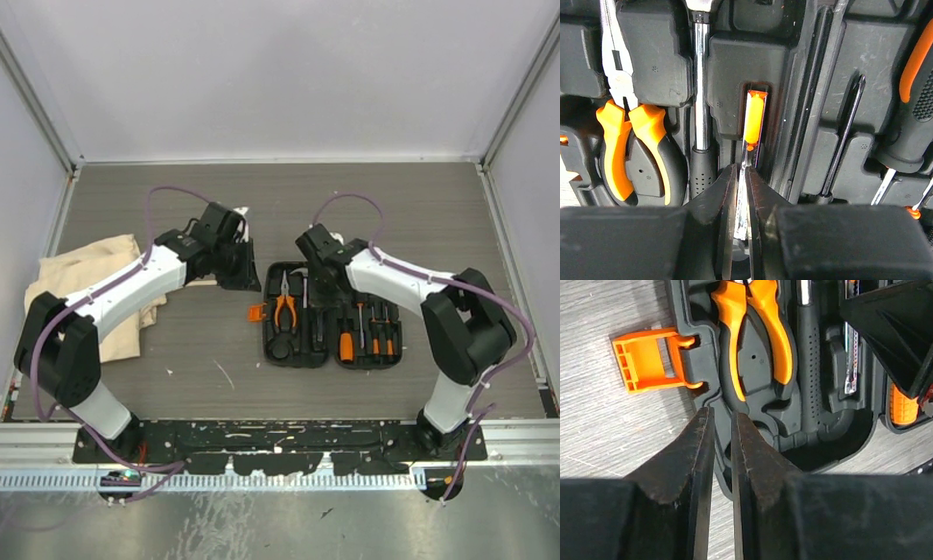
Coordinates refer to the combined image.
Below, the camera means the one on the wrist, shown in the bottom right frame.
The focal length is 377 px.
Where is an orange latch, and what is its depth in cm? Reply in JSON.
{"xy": [650, 360], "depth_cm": 23.6}
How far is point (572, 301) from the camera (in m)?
0.21
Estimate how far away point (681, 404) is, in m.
0.26
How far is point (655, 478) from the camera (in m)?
0.08
